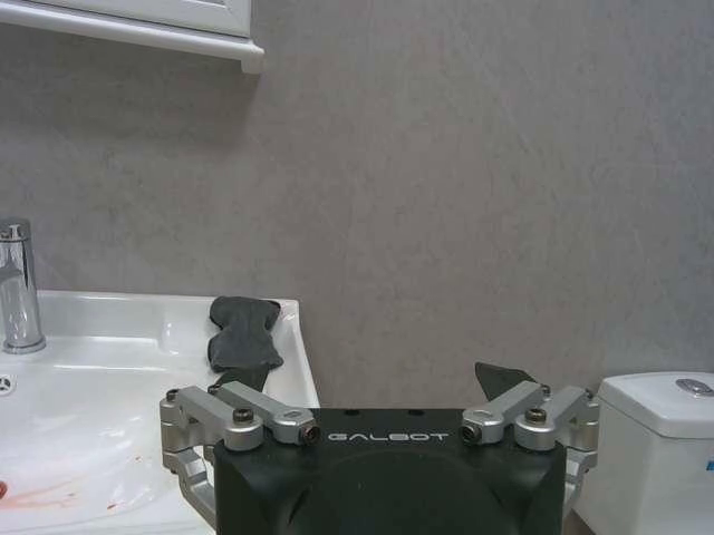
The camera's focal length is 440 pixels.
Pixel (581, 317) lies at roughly 91.5 cm from the camera.
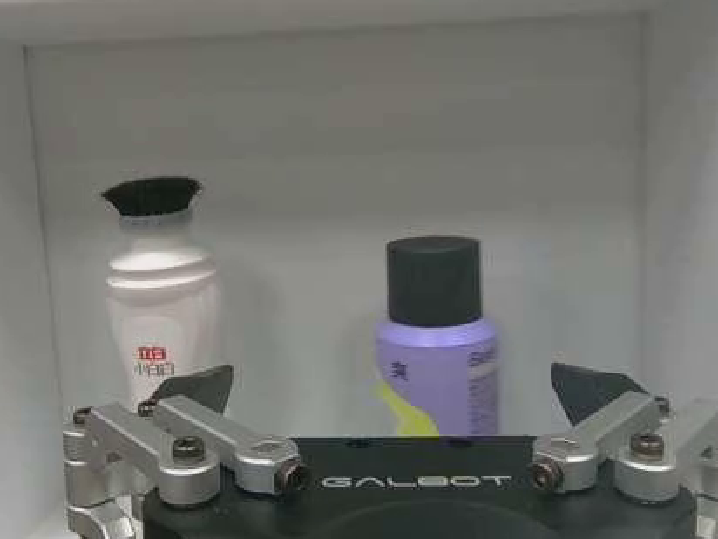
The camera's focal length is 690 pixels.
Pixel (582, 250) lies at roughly 29.7 cm from the camera.
